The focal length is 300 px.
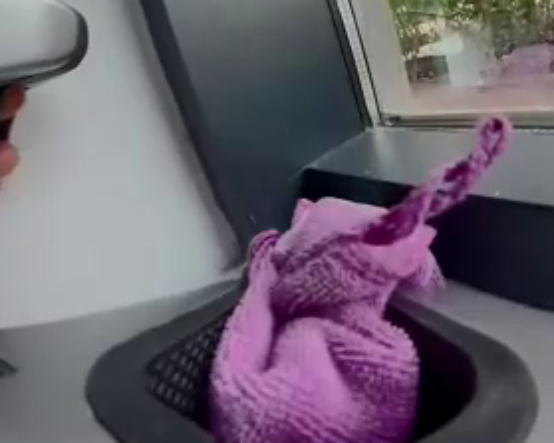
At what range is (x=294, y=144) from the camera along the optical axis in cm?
16.2

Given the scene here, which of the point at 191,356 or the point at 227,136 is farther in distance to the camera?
the point at 227,136

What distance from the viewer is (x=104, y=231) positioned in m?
0.163

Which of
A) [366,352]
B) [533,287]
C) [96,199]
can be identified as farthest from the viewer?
[96,199]

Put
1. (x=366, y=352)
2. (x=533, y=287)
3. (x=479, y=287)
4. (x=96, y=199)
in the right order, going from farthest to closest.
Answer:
(x=96, y=199) > (x=479, y=287) > (x=533, y=287) > (x=366, y=352)

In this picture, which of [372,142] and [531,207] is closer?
[531,207]

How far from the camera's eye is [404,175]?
139 millimetres

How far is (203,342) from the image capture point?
3.33 inches

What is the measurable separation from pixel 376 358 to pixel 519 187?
8.5 centimetres

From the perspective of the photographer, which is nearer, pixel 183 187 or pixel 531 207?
pixel 531 207

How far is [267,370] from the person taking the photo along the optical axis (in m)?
0.079

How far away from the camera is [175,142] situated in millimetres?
169

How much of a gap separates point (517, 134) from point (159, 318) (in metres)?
0.225

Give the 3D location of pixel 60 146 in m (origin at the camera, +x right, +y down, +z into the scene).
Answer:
(-0.114, -0.032, 0.139)

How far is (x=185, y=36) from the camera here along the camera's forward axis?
11.7 cm

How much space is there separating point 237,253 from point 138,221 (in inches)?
2.69

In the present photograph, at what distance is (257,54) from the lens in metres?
0.136

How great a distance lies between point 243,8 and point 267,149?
0.245 feet

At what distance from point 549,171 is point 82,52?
18.9cm

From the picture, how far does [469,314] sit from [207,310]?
0.360 ft

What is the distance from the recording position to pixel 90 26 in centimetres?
12.6

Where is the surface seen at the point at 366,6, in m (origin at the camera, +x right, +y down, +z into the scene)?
(0.059, -0.141, 0.160)

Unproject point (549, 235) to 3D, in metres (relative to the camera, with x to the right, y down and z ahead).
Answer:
(0.095, 0.012, 0.085)
